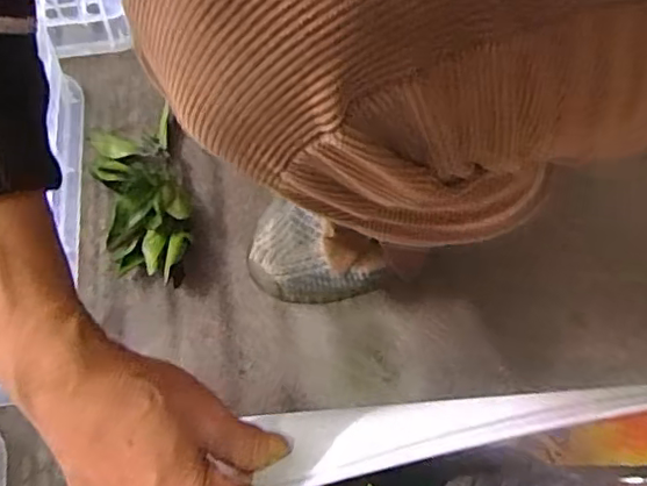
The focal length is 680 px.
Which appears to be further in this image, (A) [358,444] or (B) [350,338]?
(B) [350,338]

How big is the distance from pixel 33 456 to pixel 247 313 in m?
0.17

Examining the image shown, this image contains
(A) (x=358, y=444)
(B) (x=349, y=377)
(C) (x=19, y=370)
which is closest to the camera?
(C) (x=19, y=370)

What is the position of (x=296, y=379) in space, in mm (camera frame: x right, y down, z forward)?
(-19, 96, 475)

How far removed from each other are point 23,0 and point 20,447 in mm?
282

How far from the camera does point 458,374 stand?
1.561 feet

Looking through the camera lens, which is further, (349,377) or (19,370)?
(349,377)

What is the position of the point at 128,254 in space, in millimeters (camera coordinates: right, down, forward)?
(-147, 8, 501)

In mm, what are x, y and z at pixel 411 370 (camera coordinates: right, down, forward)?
(61, 88, 473)

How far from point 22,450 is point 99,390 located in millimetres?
214

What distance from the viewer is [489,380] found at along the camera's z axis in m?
0.47

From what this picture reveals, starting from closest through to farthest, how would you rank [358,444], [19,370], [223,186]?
[19,370] < [358,444] < [223,186]

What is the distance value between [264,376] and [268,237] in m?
0.10

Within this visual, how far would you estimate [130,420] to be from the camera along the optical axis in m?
0.26

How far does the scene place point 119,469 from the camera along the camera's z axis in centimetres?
26.2

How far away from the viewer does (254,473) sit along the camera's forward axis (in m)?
0.31

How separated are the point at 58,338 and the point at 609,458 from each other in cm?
33.3

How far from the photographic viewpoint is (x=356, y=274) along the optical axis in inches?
19.07

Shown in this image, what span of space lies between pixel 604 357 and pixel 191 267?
304 millimetres

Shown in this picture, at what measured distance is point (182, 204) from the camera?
521 mm

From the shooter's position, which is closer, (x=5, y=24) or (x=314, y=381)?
(x=5, y=24)

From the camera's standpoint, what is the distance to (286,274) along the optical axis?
0.48m

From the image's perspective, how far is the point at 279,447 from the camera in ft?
1.04
